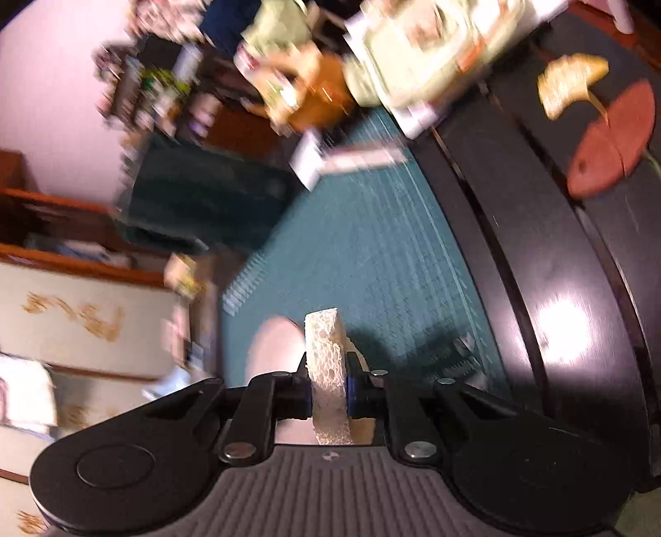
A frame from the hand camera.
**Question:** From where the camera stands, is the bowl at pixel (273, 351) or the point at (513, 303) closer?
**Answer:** the point at (513, 303)

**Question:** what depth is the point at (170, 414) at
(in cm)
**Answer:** ~6.8 cm

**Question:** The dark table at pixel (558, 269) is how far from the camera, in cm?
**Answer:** ~13.1 cm

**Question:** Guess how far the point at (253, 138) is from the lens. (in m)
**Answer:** ~1.742 m

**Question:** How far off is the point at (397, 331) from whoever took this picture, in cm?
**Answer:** ~21.8 cm

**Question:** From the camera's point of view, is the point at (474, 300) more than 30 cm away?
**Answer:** nope

